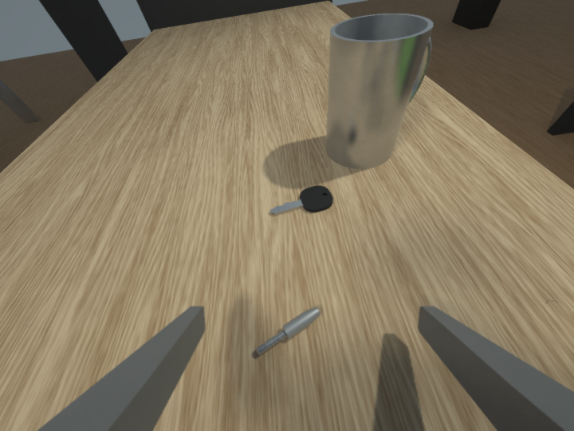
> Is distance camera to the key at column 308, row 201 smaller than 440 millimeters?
yes
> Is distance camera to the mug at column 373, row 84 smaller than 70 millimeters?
no
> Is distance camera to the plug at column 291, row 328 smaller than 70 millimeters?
no
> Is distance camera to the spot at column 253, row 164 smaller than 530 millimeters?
yes
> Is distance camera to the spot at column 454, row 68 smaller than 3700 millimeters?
yes
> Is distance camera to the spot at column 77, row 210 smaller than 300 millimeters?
yes
